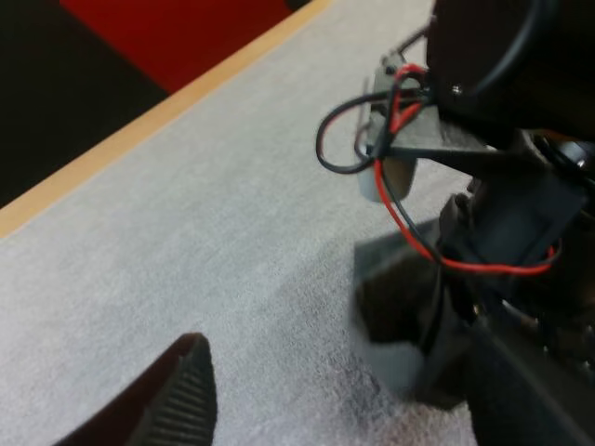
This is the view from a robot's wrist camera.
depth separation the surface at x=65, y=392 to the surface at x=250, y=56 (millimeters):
244
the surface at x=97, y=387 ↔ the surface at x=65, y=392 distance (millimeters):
28
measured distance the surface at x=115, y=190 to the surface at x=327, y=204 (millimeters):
237
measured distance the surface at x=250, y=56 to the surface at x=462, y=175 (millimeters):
327
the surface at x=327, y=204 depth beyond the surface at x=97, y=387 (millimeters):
85
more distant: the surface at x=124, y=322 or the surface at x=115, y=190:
surface at x=115, y=190
